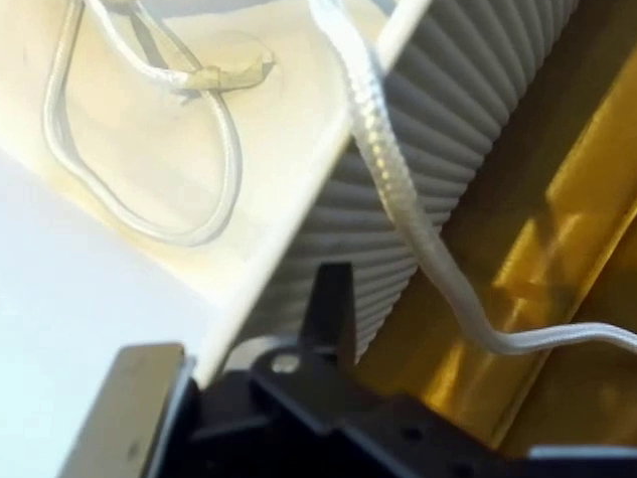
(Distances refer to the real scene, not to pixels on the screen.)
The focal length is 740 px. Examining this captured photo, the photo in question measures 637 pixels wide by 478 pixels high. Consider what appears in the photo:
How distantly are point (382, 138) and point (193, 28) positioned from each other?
224 millimetres

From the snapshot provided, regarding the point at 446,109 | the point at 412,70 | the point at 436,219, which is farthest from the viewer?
the point at 436,219

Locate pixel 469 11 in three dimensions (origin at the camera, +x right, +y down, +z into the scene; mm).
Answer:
(33, -50, 157)

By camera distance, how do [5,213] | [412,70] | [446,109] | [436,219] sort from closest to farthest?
[412,70]
[446,109]
[436,219]
[5,213]

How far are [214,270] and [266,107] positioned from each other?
74 mm

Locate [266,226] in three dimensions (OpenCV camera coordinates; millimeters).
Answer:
(-21, -5, 321)

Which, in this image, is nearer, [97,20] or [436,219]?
[436,219]

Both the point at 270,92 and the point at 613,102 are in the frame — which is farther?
the point at 270,92

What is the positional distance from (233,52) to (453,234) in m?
0.13

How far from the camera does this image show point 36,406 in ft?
0.67

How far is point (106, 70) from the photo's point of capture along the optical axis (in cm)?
35.2

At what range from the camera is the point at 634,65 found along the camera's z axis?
26.6cm

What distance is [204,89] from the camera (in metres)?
0.33

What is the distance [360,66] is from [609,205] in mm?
172

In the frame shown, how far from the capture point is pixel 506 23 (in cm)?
19.0

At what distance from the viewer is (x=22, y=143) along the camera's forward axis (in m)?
0.37

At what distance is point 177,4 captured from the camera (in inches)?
13.31

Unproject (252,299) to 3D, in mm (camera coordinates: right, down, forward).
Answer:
(-12, 11, 145)

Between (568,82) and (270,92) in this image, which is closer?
(568,82)

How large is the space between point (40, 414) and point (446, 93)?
13.1 cm

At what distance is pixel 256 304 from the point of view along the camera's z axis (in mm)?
147

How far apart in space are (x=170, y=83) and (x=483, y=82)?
0.559ft

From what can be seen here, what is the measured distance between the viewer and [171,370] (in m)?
0.12
